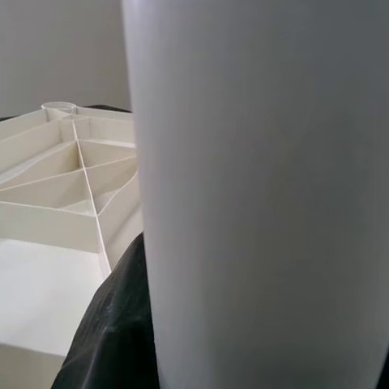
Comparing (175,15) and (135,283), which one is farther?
(135,283)

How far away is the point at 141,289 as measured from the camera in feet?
0.213

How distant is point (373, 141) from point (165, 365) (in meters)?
0.053

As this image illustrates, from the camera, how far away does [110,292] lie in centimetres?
6.6

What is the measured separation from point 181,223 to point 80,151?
38.5 centimetres

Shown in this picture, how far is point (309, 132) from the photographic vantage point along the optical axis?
43 millimetres

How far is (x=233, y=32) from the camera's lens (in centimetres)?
4.1

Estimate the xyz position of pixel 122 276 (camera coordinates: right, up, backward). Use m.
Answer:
(-0.015, -0.017, -0.067)

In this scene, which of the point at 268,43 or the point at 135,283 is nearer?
the point at 268,43

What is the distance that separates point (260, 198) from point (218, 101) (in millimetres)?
15

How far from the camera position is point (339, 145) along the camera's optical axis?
44 mm

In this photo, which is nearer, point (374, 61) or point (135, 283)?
point (374, 61)

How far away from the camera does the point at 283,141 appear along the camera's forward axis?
0.044 m

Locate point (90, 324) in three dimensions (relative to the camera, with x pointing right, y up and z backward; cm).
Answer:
(-1.9, -2.4, -6.2)

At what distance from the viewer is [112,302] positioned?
6.3cm

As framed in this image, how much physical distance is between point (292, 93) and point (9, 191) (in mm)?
312

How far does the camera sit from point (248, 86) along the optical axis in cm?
4.3

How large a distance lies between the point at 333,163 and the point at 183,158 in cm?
2.2

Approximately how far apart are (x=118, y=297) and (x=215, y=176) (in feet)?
0.105

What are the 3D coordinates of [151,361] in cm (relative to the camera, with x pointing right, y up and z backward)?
(-0.8, -3.1, -6.1)

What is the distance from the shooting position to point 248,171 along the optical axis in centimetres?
4.7
